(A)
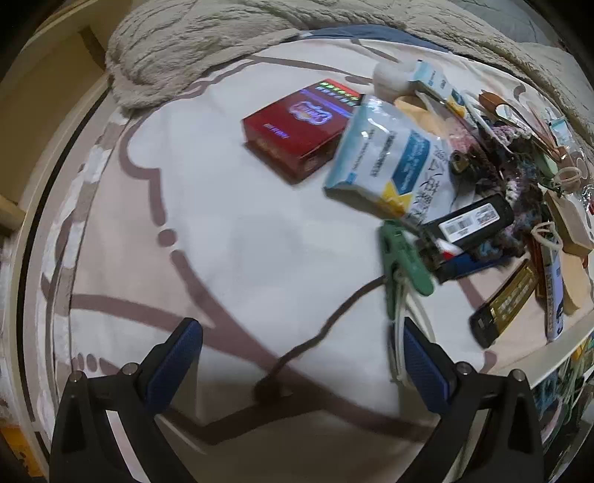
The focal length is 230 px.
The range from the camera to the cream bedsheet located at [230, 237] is 0.125 m.
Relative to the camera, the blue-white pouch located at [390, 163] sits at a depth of 0.110 m.
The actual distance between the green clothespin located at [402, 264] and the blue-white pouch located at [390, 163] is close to 0.055 m.
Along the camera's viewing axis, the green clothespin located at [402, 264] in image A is 0.103 m out.
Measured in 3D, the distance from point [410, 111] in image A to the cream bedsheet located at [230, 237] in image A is 0.159 m.
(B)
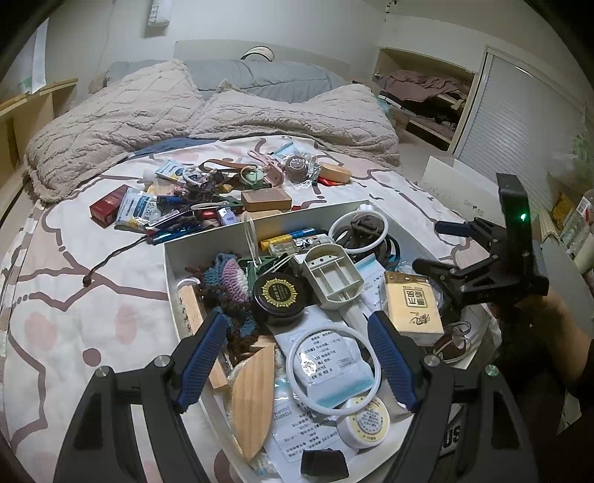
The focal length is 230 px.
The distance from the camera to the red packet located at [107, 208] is 0.270 m.
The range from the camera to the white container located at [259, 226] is 0.274 m.
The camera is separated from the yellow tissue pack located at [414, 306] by 0.182 m.
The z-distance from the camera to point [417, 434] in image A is 0.086 m.
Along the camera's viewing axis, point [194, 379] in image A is 0.099 m out.
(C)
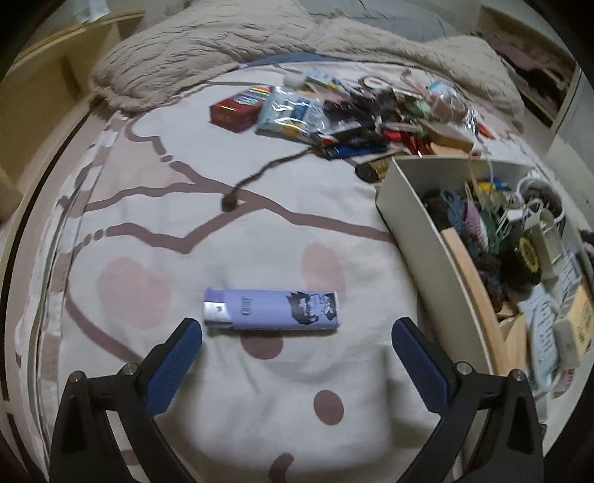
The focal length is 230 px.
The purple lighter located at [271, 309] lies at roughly 0.118 m from the camera.
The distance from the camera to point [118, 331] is 0.110 m.
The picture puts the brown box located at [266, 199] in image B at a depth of 0.351 m.
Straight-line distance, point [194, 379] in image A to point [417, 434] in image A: 0.129 m.
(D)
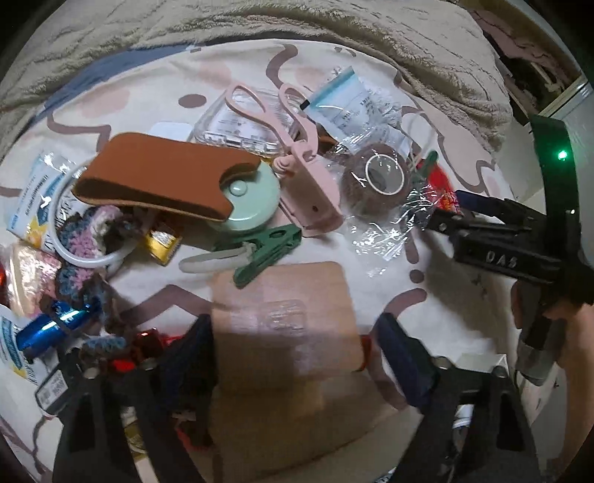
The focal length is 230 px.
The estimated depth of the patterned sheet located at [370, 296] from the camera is 0.143 m.
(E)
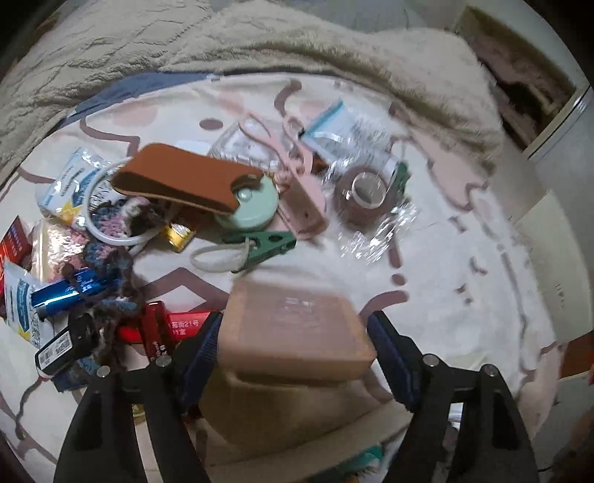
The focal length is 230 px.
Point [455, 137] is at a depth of 0.294 m.
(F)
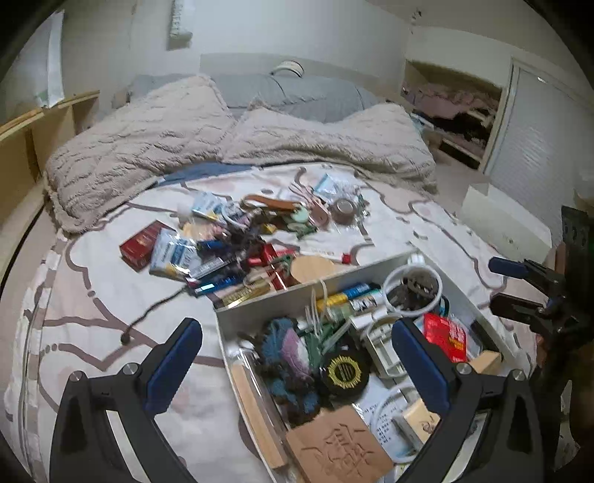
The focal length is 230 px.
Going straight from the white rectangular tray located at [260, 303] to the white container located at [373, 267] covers 0.157 m.
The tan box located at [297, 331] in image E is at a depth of 0.099 m.
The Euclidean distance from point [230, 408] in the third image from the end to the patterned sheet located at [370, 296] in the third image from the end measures 0.109 m.
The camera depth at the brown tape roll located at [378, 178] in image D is 0.137 m.
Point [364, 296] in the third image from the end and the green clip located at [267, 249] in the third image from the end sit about 0.069 m from each other.
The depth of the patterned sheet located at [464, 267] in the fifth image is 0.204 m.
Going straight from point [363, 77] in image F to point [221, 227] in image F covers 1.477 m.
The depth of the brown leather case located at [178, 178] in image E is 0.125 m.
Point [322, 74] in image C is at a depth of 0.252 m.
